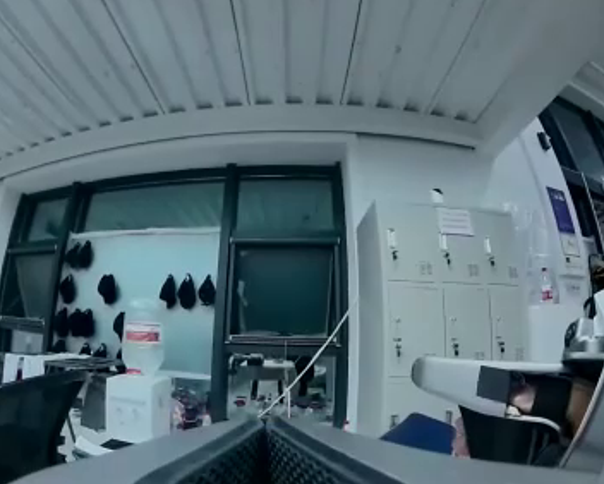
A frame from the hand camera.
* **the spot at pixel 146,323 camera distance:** 1.48 metres
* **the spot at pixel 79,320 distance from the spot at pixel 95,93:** 2.34 metres
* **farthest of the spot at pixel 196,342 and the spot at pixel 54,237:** the spot at pixel 54,237
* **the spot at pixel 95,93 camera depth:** 1.98 metres
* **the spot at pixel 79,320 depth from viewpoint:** 2.08 metres
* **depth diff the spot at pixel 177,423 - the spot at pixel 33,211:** -1.08 metres
